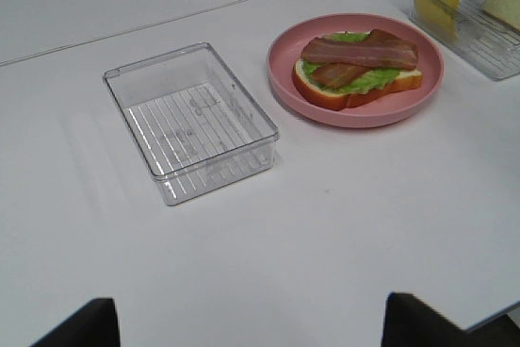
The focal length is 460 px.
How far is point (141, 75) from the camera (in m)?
0.552
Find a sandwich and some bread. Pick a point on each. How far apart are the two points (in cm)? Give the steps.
Sandwich: pixel (346, 70), depth ~ 54.6 cm
Bread: pixel (331, 99), depth ~ 53.5 cm
Offset across the image ~ 4.1 cm
Depth offset = 54.6 - 53.5 = 1.1 cm
Total distance = sqrt(offset across the image**2 + depth offset**2) = sqrt(4.1**2 + 1.1**2) = 4.2 cm
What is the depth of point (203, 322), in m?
0.384
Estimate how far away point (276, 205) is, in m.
0.463
